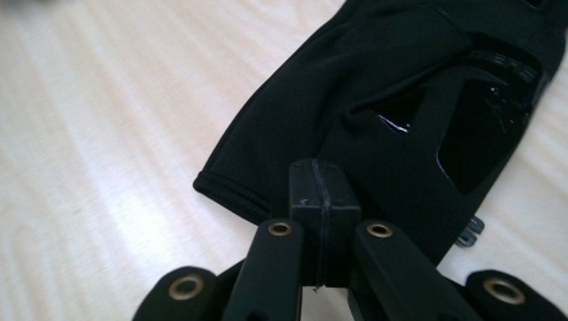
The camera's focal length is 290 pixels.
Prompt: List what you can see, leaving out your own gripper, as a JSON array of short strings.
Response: ["black fabric item with glossy patches", "small dark clip-like piece", "light wood-grain surface"]

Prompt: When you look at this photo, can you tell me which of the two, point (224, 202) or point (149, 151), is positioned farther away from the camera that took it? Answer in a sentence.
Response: Point (149, 151) is more distant.

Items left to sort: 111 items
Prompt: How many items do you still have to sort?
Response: 111 items

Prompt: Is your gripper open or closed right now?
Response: Closed, or nearly so

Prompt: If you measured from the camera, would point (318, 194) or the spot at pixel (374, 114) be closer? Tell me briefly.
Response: Looks like point (318, 194).

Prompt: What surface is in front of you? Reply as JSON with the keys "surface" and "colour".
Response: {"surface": "wood-grain tabletop", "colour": "light beige"}

